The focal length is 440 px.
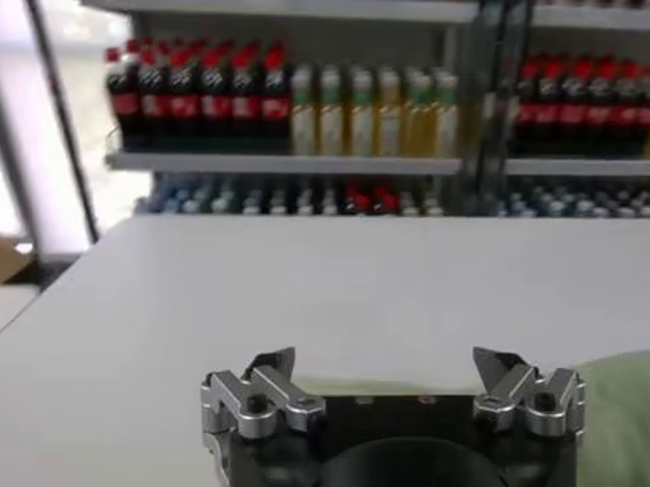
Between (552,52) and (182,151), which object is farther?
(552,52)

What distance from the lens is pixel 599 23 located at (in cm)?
97.9

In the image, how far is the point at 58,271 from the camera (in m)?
1.976

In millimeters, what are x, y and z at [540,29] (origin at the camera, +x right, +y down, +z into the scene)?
(641, -635, 1251)

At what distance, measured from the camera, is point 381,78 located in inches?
42.65

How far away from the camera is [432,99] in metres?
1.087

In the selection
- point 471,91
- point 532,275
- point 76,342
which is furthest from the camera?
point 471,91

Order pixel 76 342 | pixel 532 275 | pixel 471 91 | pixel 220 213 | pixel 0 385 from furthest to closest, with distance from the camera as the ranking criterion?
pixel 220 213 > pixel 471 91 > pixel 532 275 > pixel 76 342 > pixel 0 385

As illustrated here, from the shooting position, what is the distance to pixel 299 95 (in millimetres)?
1071

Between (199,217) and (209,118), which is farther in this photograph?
(209,118)

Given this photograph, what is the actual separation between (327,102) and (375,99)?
0.121m

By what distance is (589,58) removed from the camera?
119.5 centimetres

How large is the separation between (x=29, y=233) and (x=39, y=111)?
511 mm

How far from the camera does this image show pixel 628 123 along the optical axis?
1085mm

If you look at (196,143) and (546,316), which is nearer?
(546,316)

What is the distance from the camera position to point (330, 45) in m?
1.295

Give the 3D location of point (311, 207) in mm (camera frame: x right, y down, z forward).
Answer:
(-35, -102, 1245)

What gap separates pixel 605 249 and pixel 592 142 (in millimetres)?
739

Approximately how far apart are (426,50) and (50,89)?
98.4cm

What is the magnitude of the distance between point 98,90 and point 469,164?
131.9 centimetres

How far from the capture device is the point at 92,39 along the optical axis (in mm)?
1485

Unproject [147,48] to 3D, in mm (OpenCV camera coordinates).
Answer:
(-435, -481, 1117)

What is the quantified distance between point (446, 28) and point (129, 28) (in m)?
0.936
